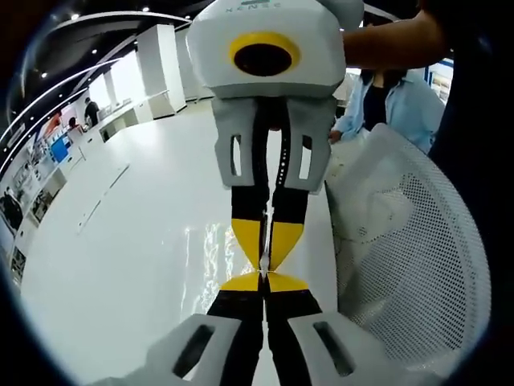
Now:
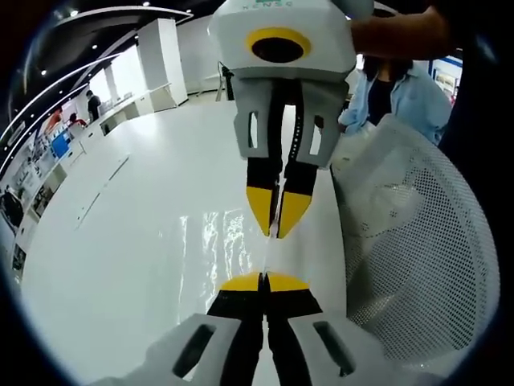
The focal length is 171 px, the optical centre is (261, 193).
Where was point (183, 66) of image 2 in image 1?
[181, 72]
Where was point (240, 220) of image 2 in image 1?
hidden
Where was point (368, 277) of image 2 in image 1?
[363, 281]
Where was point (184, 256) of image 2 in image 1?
[185, 264]
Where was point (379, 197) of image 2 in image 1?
[373, 203]
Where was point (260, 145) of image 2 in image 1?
moved
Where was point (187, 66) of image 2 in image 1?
[185, 72]
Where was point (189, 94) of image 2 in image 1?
[187, 101]
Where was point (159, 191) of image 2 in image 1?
[160, 201]
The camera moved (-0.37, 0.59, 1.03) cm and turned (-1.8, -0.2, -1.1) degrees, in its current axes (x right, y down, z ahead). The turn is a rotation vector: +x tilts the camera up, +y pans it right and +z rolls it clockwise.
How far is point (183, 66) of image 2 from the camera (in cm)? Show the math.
Same point in image 1: (181, 72)
Lens distortion: too large to triangulate
Estimated depth ≈ 310.7 cm
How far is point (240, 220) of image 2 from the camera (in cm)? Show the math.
Same point in image 1: hidden, so can't triangulate
Estimated depth ≈ 24.7 cm
